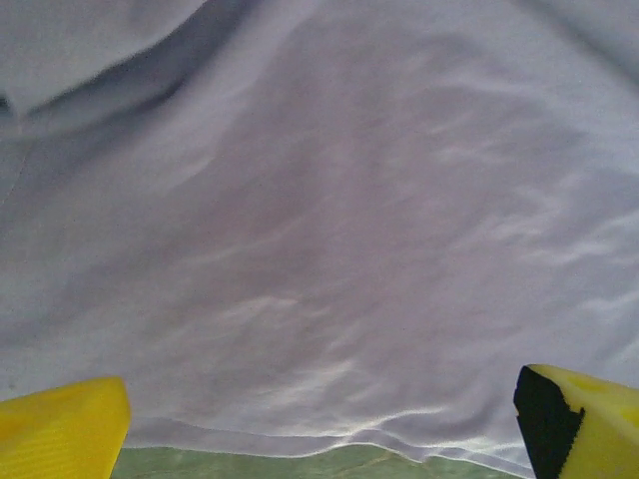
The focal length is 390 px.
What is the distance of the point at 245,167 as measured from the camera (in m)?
0.127

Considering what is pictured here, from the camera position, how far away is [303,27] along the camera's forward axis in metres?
0.116

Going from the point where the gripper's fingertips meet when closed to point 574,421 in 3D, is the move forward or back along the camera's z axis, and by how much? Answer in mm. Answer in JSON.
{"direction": "back", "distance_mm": 20}

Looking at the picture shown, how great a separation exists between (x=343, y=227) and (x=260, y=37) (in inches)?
2.62

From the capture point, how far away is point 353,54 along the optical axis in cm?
12.1

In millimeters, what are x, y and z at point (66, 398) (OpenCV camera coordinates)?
(-50, 32, 79)

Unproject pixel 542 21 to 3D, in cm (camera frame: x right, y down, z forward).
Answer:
(7.6, -7.3, 13.0)

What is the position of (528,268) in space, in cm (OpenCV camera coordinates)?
(9.0, 1.2, 16.5)

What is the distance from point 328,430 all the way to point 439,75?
0.150 m

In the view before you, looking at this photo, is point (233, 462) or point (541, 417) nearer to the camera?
point (541, 417)

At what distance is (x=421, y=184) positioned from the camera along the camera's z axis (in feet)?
0.464

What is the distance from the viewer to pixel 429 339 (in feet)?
0.548

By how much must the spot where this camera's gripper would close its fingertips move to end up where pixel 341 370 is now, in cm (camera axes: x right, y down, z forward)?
(1.0, 2.0, 7.0)

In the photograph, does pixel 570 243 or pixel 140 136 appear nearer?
pixel 140 136

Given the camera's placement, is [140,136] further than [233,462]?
No

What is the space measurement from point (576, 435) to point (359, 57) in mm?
112

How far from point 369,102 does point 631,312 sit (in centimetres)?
16.6

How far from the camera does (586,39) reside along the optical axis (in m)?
0.135

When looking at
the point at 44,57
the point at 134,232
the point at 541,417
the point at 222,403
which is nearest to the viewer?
the point at 541,417

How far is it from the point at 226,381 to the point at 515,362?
132mm

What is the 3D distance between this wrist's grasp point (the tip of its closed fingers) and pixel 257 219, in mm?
62

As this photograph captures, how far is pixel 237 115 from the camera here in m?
0.121

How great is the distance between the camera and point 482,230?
0.503 feet

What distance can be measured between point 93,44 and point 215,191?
52 millimetres

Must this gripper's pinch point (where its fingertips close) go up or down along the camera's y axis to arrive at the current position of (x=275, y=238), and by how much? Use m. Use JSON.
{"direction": "up", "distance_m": 0.036}

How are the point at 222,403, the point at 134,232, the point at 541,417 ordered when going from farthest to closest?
the point at 222,403 > the point at 134,232 > the point at 541,417

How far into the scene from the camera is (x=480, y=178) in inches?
5.72
